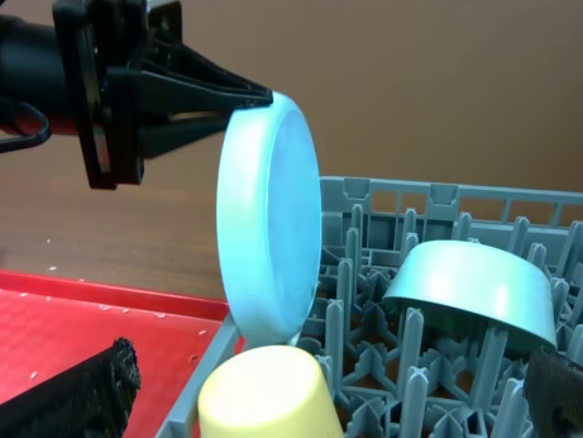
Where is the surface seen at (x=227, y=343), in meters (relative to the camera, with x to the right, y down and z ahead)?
(-0.034, 0.068, 0.227)

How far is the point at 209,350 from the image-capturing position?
223 mm

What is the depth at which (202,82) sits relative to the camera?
0.233 metres

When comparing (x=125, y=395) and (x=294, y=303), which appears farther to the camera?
(x=294, y=303)

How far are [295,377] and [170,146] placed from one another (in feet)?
0.459

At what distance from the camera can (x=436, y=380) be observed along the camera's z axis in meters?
0.304

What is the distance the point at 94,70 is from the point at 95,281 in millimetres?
321

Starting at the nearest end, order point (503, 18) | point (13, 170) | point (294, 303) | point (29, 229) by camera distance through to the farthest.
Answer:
1. point (294, 303)
2. point (503, 18)
3. point (29, 229)
4. point (13, 170)

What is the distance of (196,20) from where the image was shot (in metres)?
0.588

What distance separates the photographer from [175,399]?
31.5 centimetres

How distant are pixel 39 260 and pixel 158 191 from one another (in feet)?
0.740

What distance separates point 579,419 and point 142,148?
22.0 centimetres

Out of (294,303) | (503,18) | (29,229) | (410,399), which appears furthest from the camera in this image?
(29,229)

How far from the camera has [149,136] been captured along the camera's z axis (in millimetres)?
226

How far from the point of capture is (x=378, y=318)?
1.161 ft

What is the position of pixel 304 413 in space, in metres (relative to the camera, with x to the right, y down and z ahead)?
(0.006, 0.080, 0.170)

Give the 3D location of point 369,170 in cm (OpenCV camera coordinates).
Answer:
(11.9, -7.3, 61.1)

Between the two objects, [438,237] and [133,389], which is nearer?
[133,389]

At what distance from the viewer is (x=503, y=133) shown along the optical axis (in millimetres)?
538

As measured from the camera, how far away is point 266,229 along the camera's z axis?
0.221 metres

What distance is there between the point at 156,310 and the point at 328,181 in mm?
217

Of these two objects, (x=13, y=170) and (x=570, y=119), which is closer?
(x=570, y=119)

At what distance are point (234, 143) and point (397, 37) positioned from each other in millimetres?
394
